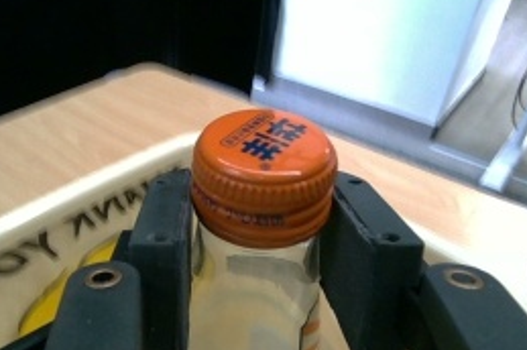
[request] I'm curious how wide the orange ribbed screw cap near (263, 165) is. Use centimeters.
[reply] 2.6 cm
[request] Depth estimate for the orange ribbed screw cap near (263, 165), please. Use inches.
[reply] 3.1 in
